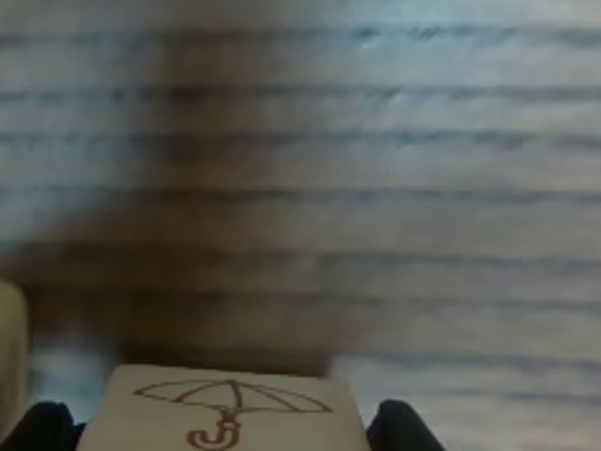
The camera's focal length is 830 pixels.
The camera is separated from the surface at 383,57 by 0.110m.
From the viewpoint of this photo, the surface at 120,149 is 0.110m away.
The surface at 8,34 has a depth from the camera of 0.105m.
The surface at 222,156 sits 0.111m from the camera.
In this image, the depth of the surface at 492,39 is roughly 0.111m.
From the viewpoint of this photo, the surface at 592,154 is 0.116m away.
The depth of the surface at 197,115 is 0.110m.
